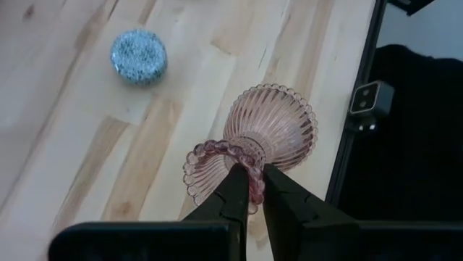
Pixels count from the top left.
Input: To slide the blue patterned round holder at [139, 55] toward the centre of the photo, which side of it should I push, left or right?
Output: Left.
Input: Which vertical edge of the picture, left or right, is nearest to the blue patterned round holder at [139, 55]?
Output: Left.
